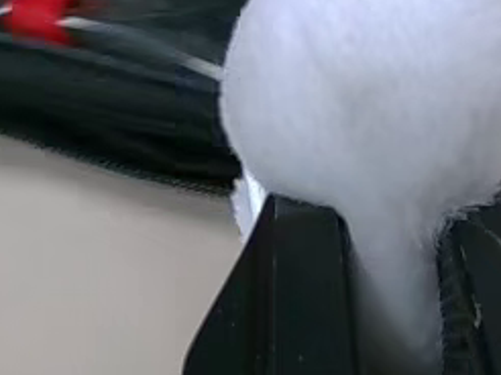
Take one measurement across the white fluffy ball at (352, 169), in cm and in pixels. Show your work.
Actual size ≈ 2.7 cm
Opposite edges: (226, 131), (474, 207)
Apparent size = √((474 - 226)² + (207 - 131)²) = 259 px
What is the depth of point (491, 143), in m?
0.076
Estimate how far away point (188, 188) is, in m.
0.167
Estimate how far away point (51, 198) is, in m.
0.167
